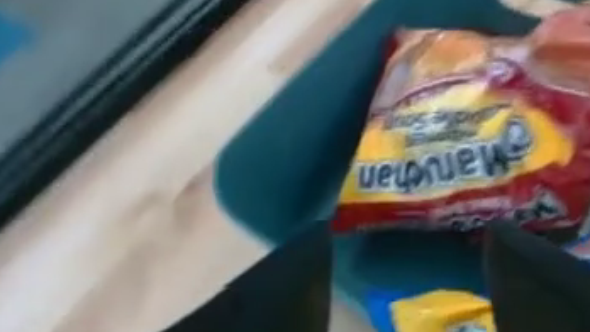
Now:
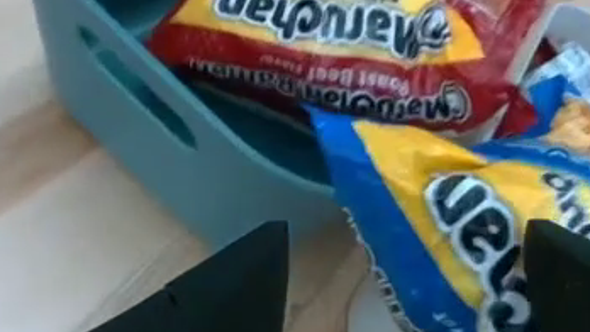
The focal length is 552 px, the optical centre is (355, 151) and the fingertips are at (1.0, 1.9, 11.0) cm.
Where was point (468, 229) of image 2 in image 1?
out of view
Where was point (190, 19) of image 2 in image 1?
[347, 199]
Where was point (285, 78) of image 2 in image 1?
[420, 221]
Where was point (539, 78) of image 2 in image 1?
out of view
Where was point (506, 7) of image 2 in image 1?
out of view
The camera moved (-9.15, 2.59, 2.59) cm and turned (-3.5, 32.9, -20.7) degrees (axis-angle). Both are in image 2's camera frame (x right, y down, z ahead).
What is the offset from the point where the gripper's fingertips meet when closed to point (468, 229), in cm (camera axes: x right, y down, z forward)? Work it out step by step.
Same point in image 1: out of view, so can't triangulate
Estimated depth ≈ 10.5 cm
Right of the camera = (x - centre x) * depth / focal length = (468 - 355) * 10.5 / 552 = 2.1 cm
Down from the camera = (y - centre y) * depth / focal length = (229 - 151) * 10.5 / 552 = 1.5 cm
Offset = (right, down, depth) - fingertips = (2.1, 1.5, 10.5) - (1.0, 1.9, 11.0) = (1.1, -0.4, -0.5) cm
Would the fingertips close on that exact spot? yes
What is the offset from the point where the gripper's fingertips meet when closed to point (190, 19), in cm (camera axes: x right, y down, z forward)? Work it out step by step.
Same point in image 1: (347, 199)
Lens distortion: small
Without the rotation = (347, 199) rotated by (3.5, -32.9, 20.7) degrees = (-20, 98)
Disparity in x = -20 - 190 = -210 px
Pixels from centre = -20 - 355 = -375 px
Depth = (focal length * move right - pixels from centre * move ahead) / disparity = (552 * (-9.15) - (-375) * 2.59) / (-210) = (-5050.8 - (-971.25)) / (-210) = -4079.55 / (-210) = 19.4 cm
Right of the camera = (x - centre x) * depth / focal length = (190 - 355) * 19.4 / 552 = -5.8 cm
Down from the camera = (y - centre y) * depth / focal length = (19 - 151) * 19.4 / 552 = -4.6 cm
Offset = (right, down, depth) - fingertips = (-5.8, -4.6, 19.4) - (1.0, 1.9, 11.0) = (-6.8, -6.5, 8.4) cm
Would the fingertips close on that exact spot? no
